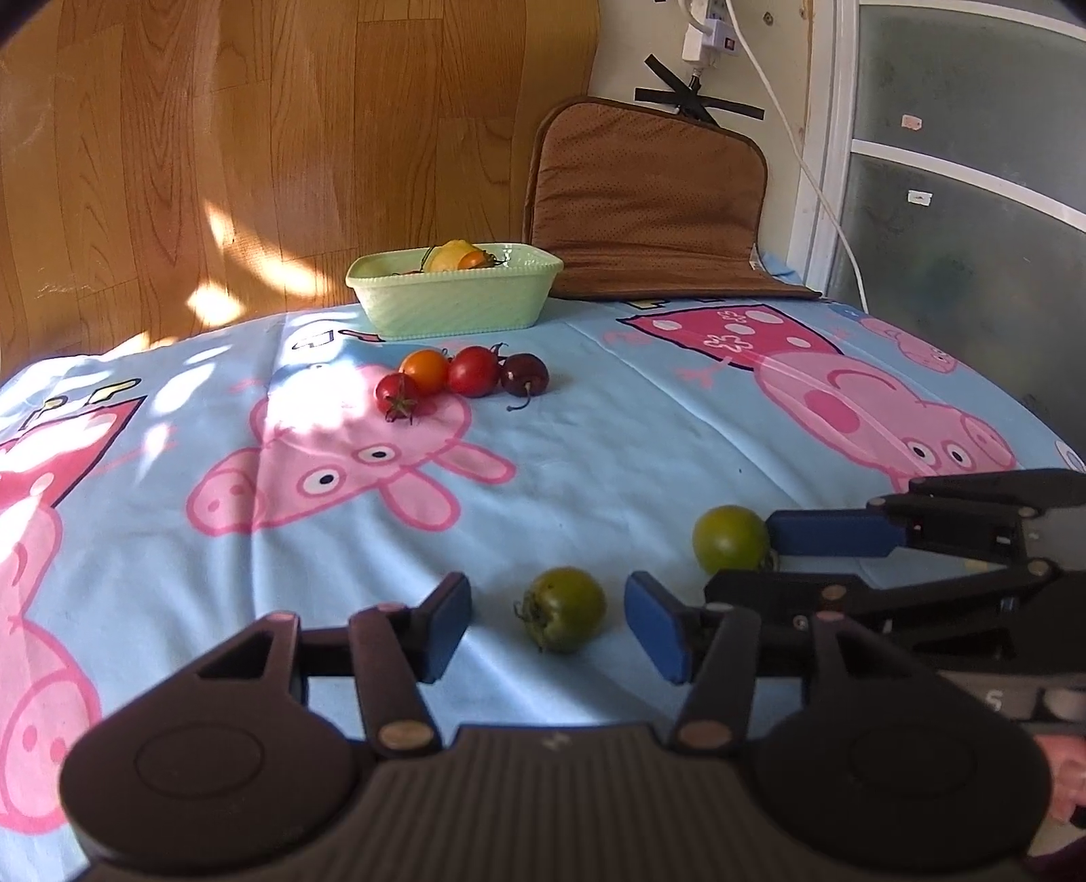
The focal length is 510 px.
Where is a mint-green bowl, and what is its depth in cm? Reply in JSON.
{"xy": [495, 298], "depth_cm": 36.5}
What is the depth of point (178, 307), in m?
0.414
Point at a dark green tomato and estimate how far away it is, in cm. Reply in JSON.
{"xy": [563, 608], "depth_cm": 14.5}
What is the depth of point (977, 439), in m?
0.296
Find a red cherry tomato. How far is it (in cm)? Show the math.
Location: (473, 372)
Edge pixels: (473, 346), (473, 397)
Span in the image = 397 - 346 = 51 px
True span ~ 2.9 cm
Distance from the camera = focal length * true span / span in the image = 510 * 2.9 / 51 = 29.0 cm
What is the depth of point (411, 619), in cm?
10.1
